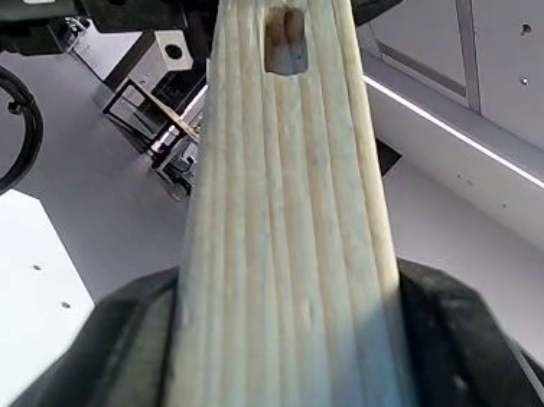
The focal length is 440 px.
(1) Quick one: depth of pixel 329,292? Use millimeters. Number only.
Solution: 75
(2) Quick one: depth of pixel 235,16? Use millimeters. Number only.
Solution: 118
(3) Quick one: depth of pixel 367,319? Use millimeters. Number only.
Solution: 72
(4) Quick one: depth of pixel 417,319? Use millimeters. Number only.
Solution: 69
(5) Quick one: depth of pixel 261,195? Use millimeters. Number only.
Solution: 88
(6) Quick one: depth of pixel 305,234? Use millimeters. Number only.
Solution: 82
